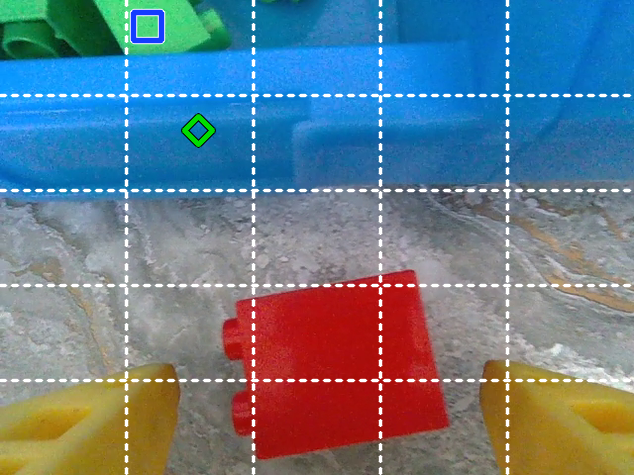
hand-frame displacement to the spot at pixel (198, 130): left by 0.9 in, up by 2.3 in, back by 0.0 in
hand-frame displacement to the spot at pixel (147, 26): left by 1.7 in, up by 3.1 in, forward by 1.3 in
